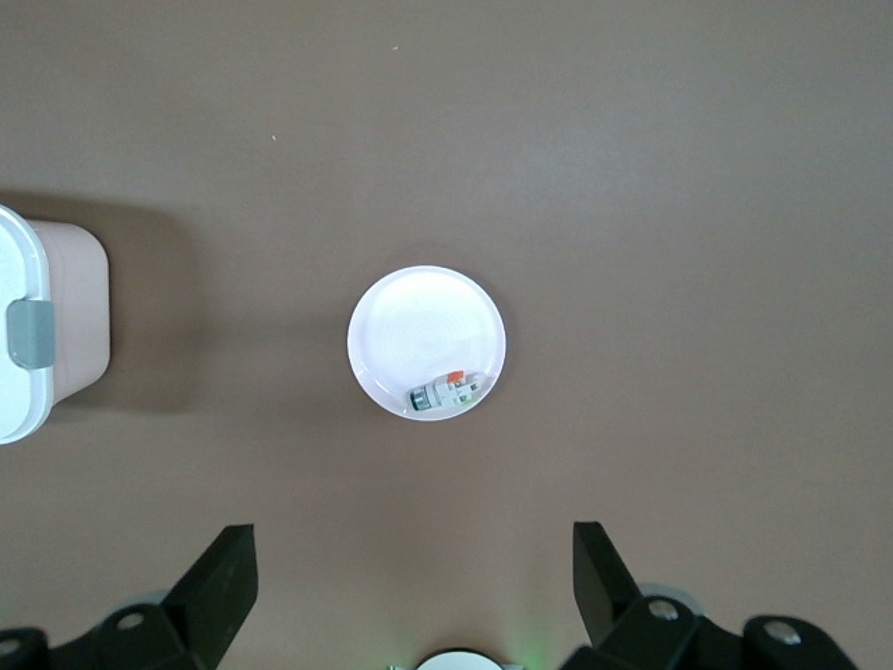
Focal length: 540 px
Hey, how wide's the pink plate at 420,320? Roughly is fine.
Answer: 18 cm
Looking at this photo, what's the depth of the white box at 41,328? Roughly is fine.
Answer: 50 cm
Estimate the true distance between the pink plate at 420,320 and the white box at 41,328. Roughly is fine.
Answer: 38 cm
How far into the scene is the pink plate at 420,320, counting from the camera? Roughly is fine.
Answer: 64 cm
